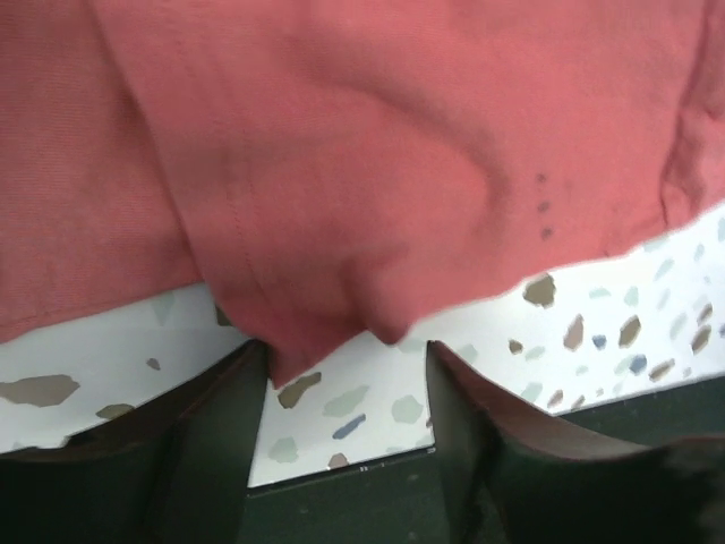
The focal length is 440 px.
dist pixel (242, 255) to pixel (702, 328)?
A. 13.7 cm
B. 7.1 cm
C. 51.8 cm
D. 26.7 cm
=> D
depth check: pixel (313, 226) vs pixel (683, 414), which is farther
A. pixel (313, 226)
B. pixel (683, 414)
=> B
Need depth of pixel (167, 277) from the camera.
A. 4.2 cm
B. 12.6 cm
C. 7.2 cm
D. 2.4 cm
=> B
pixel (702, 328) vs pixel (242, 255), which is further away
A. pixel (702, 328)
B. pixel (242, 255)
=> A
Find the depth of pixel (142, 24).
A. 9.8 cm
B. 6.1 cm
=> A
Is pixel (202, 180) at less than 6 cm from the camera?
A. No
B. Yes
=> A
how far between pixel (683, 414) and pixel (313, 226)
A. 14.0 cm
B. 6.5 cm
C. 30.2 cm
D. 3.0 cm
=> C
